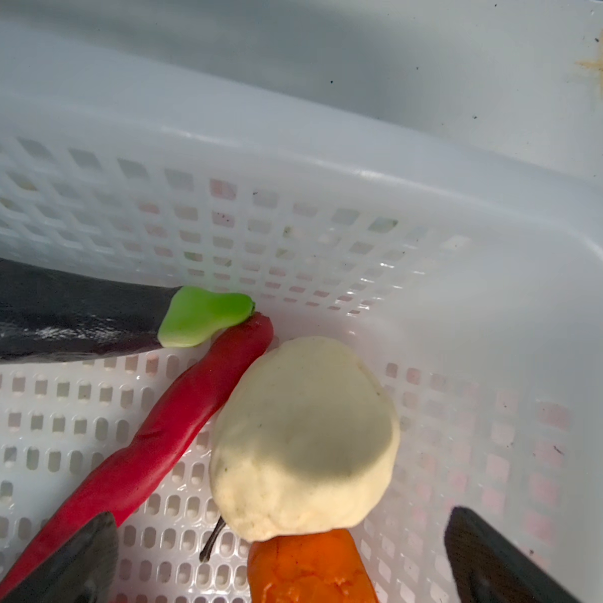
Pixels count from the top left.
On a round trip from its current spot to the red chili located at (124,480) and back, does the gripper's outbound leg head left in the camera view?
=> Yes.
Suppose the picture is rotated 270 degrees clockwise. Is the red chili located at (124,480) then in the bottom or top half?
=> Bottom.
